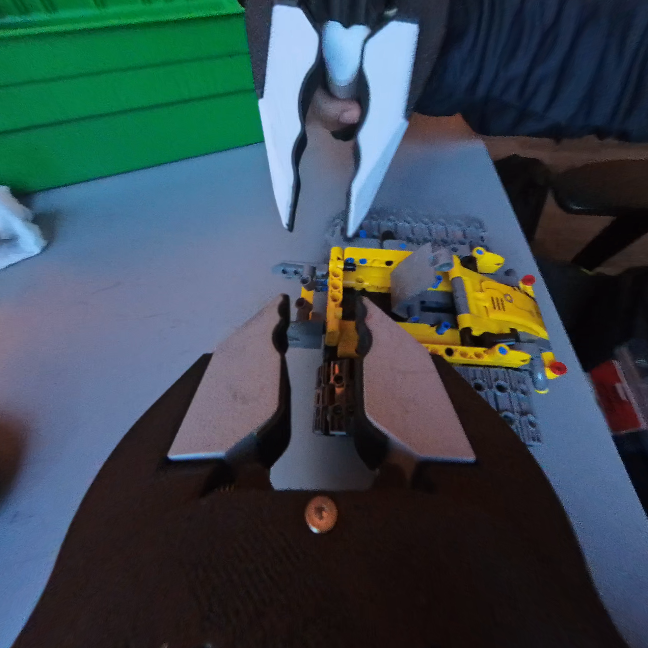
Question: The surface at (x=179, y=302) is less than 50 cm from camera, true? (Y/N)
Answer: Y.

Question: The surface at (x=642, y=412): less than 14 cm from camera? (Y/N)
Answer: N.

Question: What's the spatial distance between the surface at (x=225, y=207) and the surface at (x=69, y=73), in cm? Reply in plain English.
Answer: A straight line from the surface at (x=225, y=207) to the surface at (x=69, y=73) would be 12.5 cm long.

Question: Looking at this photo, what's the depth of the surface at (x=218, y=363), in cm? Reply in plain English.
Answer: The surface at (x=218, y=363) appears at a camera distance of 9.0 cm.

